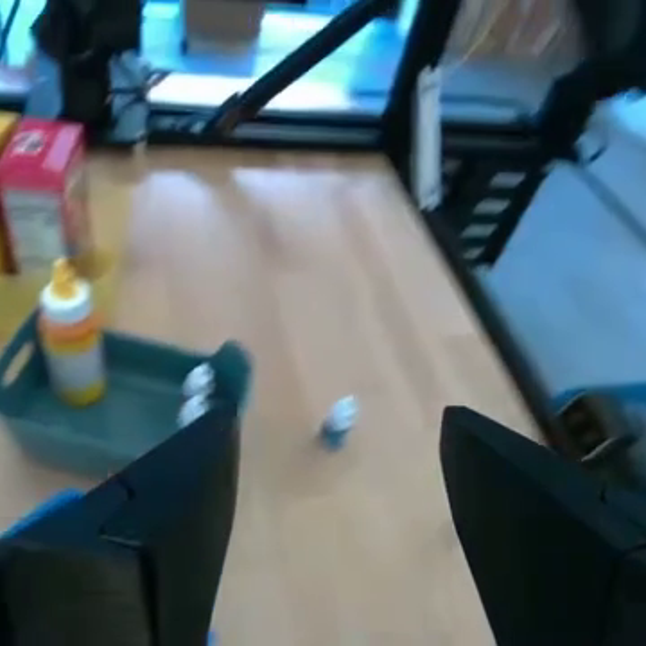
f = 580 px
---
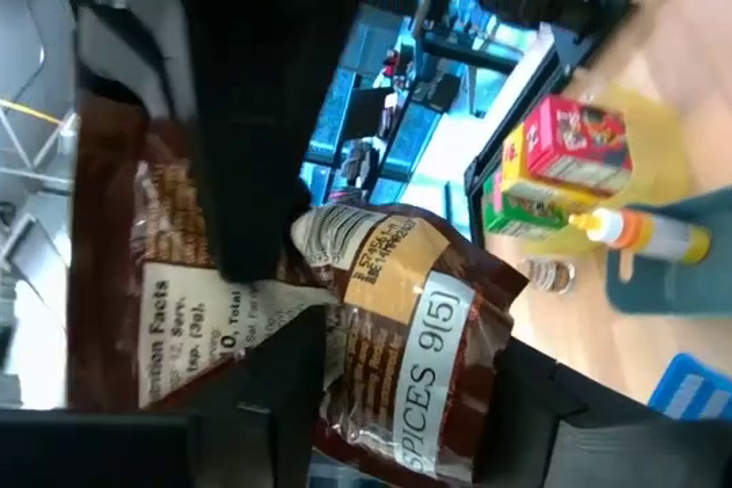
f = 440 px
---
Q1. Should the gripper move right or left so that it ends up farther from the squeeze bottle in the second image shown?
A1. Left

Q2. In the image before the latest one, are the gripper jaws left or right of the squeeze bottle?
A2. Right

